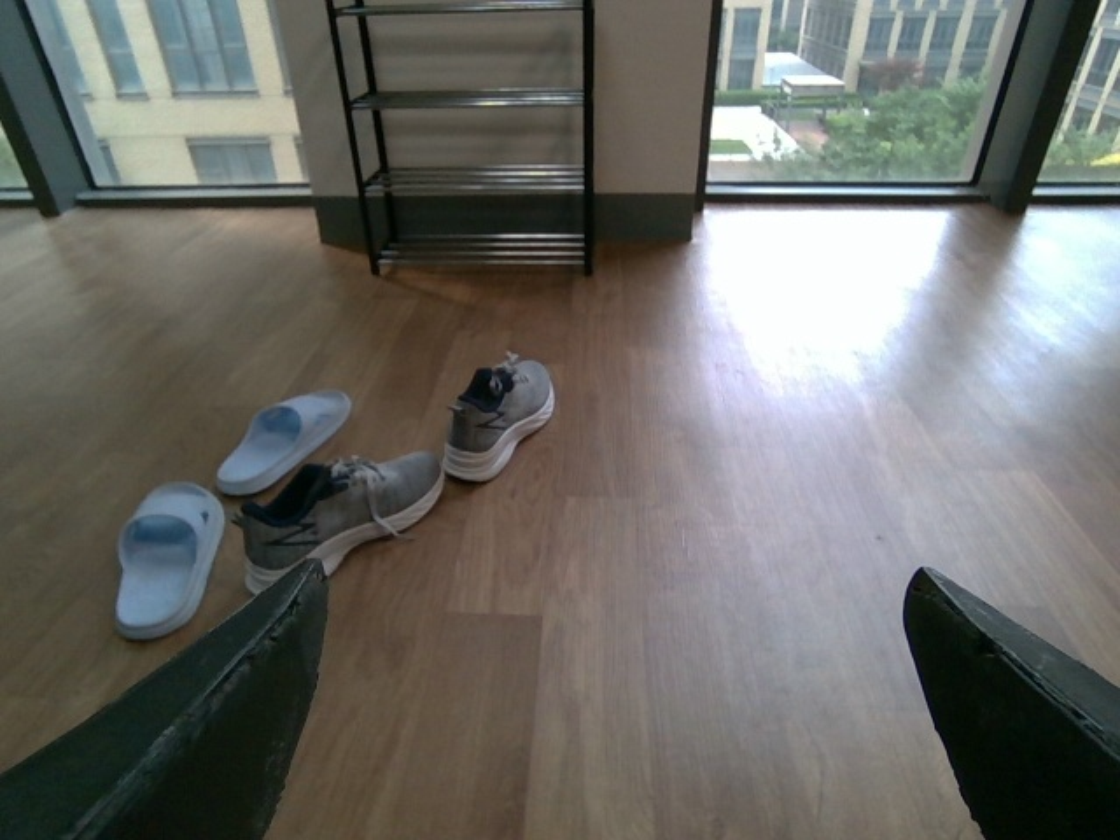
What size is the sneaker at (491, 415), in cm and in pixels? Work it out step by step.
Real span ≈ 19.7 cm
Edges: (443, 468), (540, 364)
Span in pixels = √((540 - 443)² + (468 - 364)²) = 142 px
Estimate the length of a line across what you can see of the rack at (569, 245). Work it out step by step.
Real span ≈ 55.4 cm
Edges: (349, 137), (592, 137)
Span in pixels = 592 - 349 = 243 px
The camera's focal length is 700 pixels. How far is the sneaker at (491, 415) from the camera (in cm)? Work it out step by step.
Distance = focal length · real span / span in pixels = 700 · 19.7 / 142 = 97.1 cm
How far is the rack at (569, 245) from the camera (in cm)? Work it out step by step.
Distance = focal length · real span / span in pixels = 700 · 55.4 / 243 = 159.6 cm
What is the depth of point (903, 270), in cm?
156.7
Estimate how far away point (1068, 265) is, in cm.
159.5
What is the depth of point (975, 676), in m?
0.083
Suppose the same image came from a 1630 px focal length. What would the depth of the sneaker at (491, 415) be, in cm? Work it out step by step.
Distance = focal length · real span / span in pixels = 1630 · 19.7 / 142 = 226.1 cm
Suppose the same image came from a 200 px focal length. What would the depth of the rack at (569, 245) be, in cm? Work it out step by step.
Distance = focal length · real span / span in pixels = 200 · 55.4 / 243 = 45.6 cm
